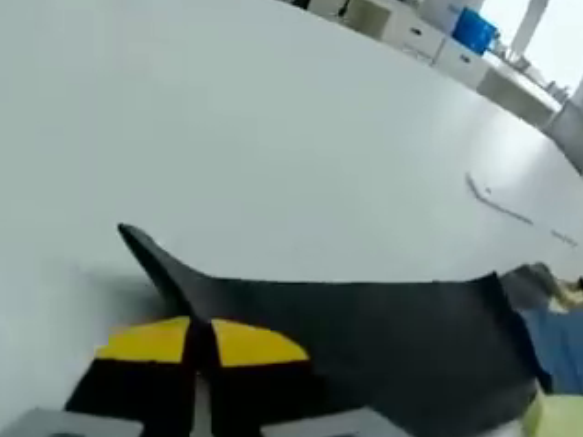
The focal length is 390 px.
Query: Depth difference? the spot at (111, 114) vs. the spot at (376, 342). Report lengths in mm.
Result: 56 millimeters
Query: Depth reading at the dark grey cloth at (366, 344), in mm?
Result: 227 millimeters
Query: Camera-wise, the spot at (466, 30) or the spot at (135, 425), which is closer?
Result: the spot at (135, 425)
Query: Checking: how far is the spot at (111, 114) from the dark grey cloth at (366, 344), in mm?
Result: 260 millimeters
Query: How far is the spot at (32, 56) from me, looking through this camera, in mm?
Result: 300 millimeters
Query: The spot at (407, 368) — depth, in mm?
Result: 225 millimeters
